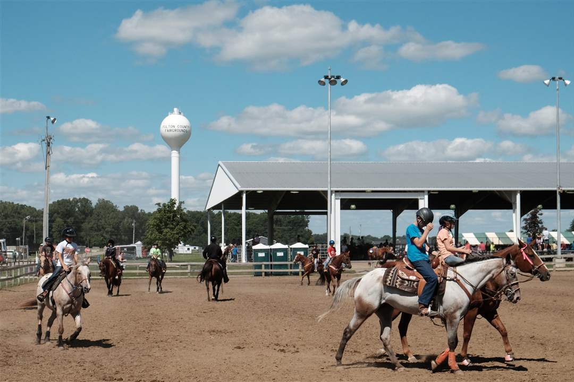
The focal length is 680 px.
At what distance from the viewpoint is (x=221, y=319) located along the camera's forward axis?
1788 centimetres

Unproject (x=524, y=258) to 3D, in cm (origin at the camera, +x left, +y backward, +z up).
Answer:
(-396, -1130, -112)

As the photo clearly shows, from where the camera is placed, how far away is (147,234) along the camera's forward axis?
226 feet

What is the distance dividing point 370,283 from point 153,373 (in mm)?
3710

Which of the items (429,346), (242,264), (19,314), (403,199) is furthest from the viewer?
(403,199)

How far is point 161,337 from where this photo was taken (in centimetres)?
1462

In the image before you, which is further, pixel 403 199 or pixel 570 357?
pixel 403 199

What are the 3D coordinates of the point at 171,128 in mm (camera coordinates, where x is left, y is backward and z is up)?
(12046, -70812, 6593)

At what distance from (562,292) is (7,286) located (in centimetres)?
2465

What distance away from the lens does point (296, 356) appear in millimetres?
11969

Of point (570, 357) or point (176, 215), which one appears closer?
point (570, 357)

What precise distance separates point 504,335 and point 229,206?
52114 millimetres

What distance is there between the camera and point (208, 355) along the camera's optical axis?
12266mm

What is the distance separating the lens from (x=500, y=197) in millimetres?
53656

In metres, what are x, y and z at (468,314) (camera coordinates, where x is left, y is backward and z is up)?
(-3.00, -11.19, -2.05)

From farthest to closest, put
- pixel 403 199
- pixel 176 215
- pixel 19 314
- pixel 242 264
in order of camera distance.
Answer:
pixel 176 215 > pixel 403 199 > pixel 242 264 > pixel 19 314

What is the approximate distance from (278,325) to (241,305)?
219 inches

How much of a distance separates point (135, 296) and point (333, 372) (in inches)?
692

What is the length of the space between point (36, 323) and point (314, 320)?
7.12m

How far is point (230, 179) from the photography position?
163 ft

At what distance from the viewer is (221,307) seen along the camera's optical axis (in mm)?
21094

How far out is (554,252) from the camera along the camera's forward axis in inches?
2060

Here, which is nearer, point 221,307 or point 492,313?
point 492,313
